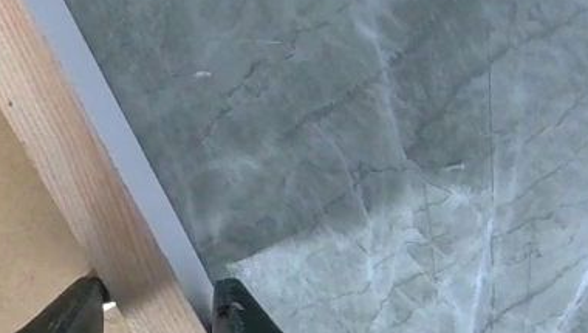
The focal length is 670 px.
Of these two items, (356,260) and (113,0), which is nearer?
(113,0)

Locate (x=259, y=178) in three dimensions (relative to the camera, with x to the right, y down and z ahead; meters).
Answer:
(-0.008, 0.003, 0.153)

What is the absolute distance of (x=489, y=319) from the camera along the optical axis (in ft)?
0.56

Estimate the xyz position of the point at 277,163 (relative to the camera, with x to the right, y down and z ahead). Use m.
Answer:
(-0.004, -0.001, 0.152)

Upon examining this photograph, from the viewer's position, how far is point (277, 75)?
144 mm

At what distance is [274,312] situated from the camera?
0.545 ft

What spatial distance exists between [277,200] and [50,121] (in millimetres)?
54

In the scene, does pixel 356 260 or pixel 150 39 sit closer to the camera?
pixel 150 39

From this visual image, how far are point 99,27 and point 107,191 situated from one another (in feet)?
0.11

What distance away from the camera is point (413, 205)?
0.16 m

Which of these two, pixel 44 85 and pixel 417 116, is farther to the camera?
pixel 417 116

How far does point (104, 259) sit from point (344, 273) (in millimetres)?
57

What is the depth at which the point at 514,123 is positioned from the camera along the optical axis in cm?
15.2

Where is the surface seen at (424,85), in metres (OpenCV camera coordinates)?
(0.026, -0.017, 0.148)

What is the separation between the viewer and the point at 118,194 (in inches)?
5.48

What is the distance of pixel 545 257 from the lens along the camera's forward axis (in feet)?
0.54

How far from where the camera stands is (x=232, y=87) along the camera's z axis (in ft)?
0.47

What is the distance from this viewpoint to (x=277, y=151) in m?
0.15

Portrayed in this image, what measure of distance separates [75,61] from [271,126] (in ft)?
0.14

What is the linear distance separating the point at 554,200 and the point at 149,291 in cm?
9.3

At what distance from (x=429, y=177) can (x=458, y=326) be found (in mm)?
41
